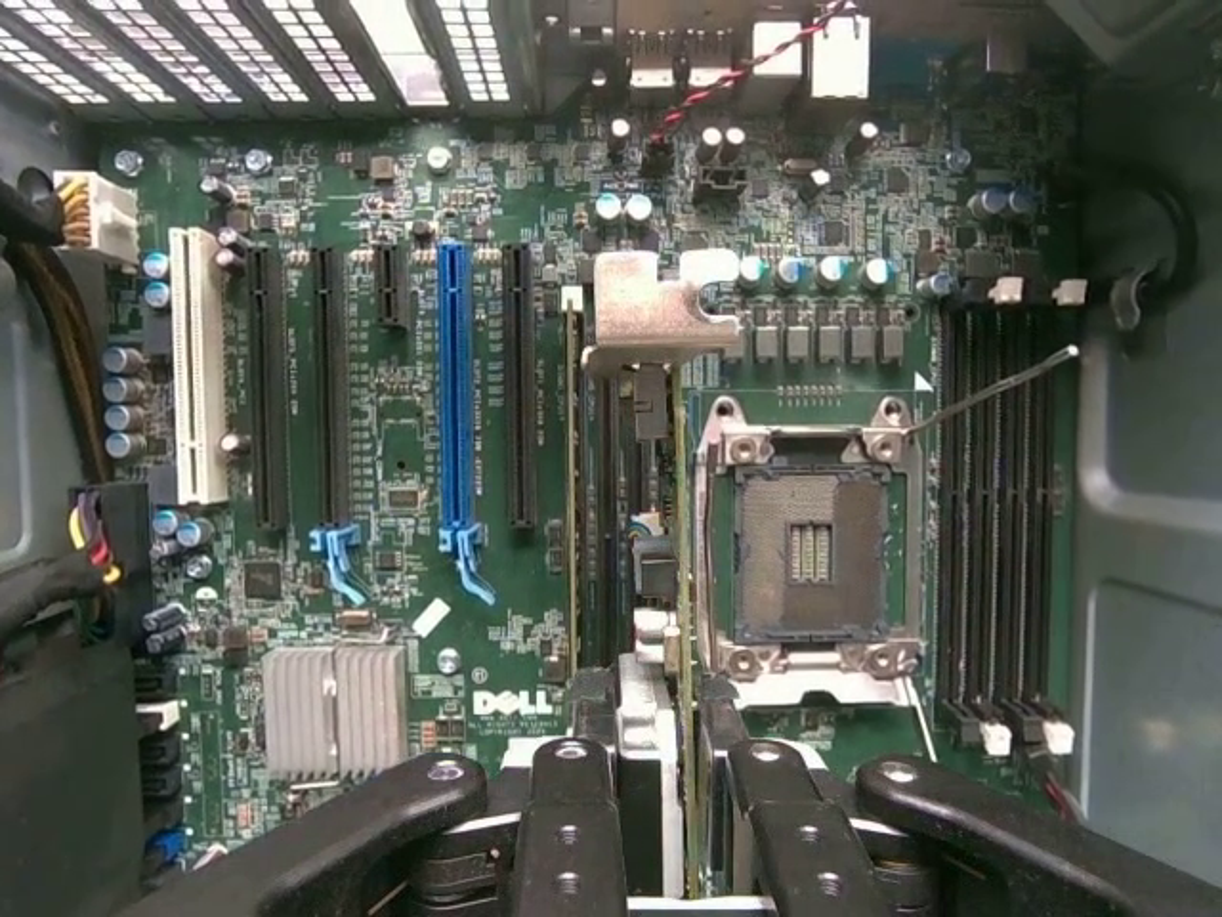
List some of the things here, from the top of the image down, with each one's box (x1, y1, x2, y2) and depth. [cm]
1. green computer motherboard: [109, 84, 1075, 854], 24.0 cm
2. white expansion slot: [170, 227, 229, 504], 23.3 cm
3. blue expansion slot: [437, 243, 495, 606], 23.5 cm
4. black expansion slot: [372, 243, 414, 329], 23.7 cm
5. black expansion slot: [502, 245, 538, 529], 23.8 cm
6. black expansion slot: [248, 246, 288, 531], 23.8 cm
7. black expansion slot: [311, 248, 351, 525], 23.6 cm
8. black memory slot: [936, 311, 962, 701], 25.0 cm
9. black memory slot: [964, 313, 991, 701], 24.8 cm
10. black memory slot: [981, 313, 1006, 697], 24.8 cm
11. black memory slot: [1012, 313, 1035, 699], 24.9 cm
12. black memory slot: [949, 313, 972, 703], 25.0 cm
13. black memory slot: [995, 315, 1025, 701], 25.0 cm
14. black memory slot: [1025, 319, 1056, 697], 25.0 cm
15. black expansion slot: [579, 376, 622, 667], 24.4 cm
16. silver metal heatsink: [262, 646, 407, 779], 24.4 cm

